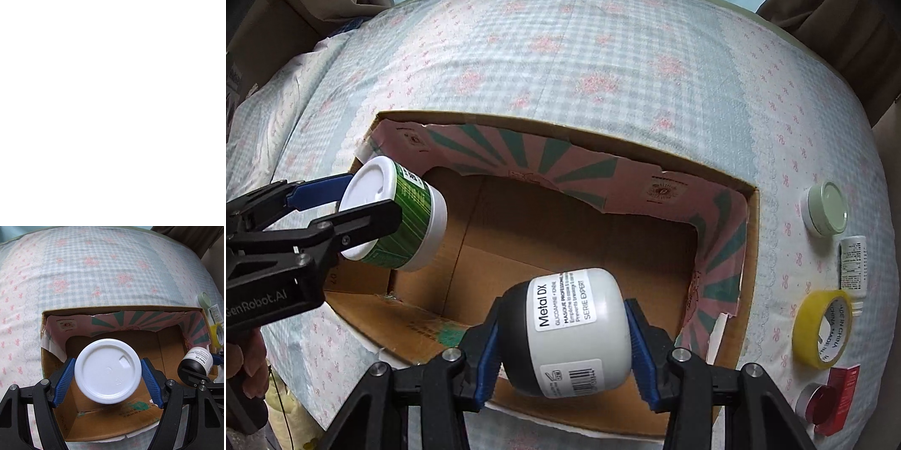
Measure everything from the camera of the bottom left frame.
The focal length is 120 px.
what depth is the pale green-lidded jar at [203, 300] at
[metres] 0.311
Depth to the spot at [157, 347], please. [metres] 0.259
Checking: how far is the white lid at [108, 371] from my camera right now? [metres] 0.108
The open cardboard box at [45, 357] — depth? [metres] 0.121
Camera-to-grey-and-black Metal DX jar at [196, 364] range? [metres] 0.127
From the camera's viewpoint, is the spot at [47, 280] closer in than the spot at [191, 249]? Yes.
